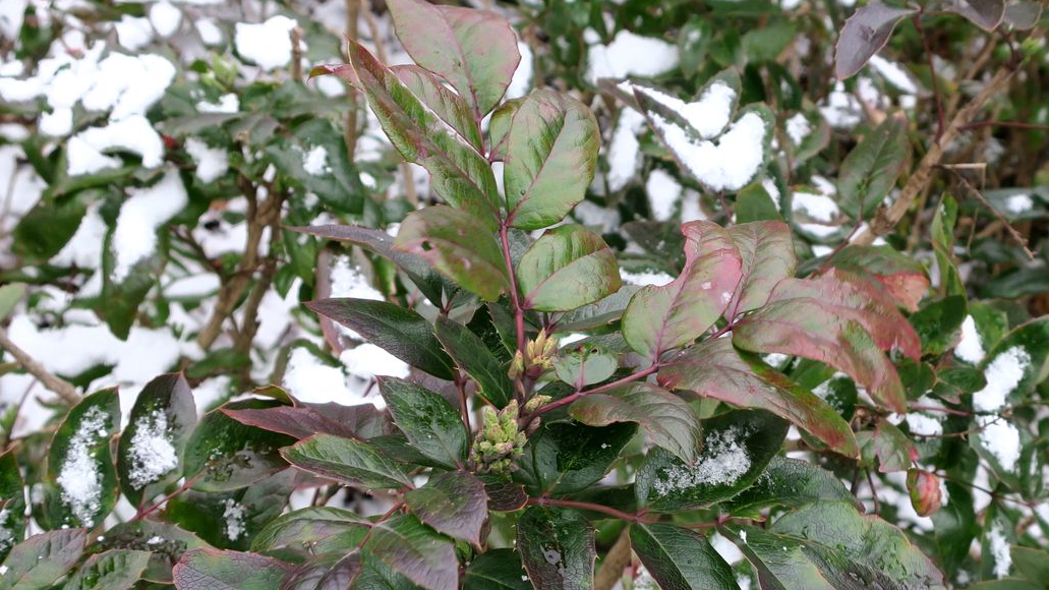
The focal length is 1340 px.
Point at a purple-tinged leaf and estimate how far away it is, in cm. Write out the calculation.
Location: (756, 392)
Endpoints: (676, 357), (855, 435)
Apparent size = √((855 − 676)² + (435 − 357)²) = 195 px
Physical size ≈ 6.0 cm
Depth = focal length × physical size / apparent size = 1340 × 6.0 / 195 = 41.2 cm
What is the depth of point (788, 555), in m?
0.445
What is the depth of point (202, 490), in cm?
53.1
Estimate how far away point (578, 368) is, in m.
0.439
